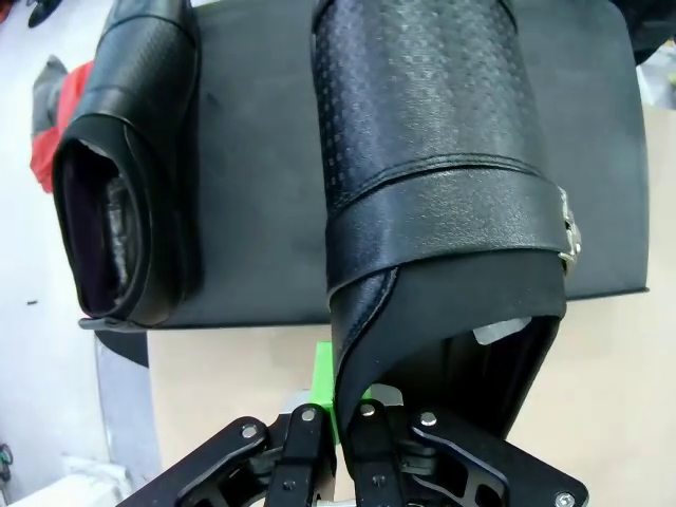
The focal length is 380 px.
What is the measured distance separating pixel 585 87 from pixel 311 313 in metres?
0.270

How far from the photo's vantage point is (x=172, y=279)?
0.721 feet

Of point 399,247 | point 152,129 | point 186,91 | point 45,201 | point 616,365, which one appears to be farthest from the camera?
point 45,201

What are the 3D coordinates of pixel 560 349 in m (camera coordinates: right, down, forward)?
(0.204, 0.082, 0.308)

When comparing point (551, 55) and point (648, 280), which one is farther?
point (648, 280)

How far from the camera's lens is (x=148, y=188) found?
18.5 cm

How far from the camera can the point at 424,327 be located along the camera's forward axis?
0.084 m

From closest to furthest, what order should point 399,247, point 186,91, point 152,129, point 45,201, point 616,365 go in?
point 399,247 → point 152,129 → point 186,91 → point 616,365 → point 45,201

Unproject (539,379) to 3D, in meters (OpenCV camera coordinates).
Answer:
(0.183, 0.110, 0.308)

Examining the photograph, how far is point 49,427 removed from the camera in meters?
1.296

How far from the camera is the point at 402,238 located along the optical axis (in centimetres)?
8.6

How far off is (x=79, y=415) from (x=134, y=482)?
0.369 metres

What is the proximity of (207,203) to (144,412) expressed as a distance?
52.19 inches

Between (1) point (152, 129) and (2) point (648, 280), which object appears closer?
(1) point (152, 129)

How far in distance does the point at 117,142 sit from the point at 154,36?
91 millimetres

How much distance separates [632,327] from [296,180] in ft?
1.140

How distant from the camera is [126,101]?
0.178m

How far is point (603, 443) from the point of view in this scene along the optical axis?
0.292m

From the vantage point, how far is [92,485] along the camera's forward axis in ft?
3.814

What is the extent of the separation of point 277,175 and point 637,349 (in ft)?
1.237

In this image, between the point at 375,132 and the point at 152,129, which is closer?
the point at 375,132

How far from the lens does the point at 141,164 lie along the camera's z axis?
180 mm

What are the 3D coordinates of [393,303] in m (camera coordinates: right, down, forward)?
(0.012, 0.010, 0.087)
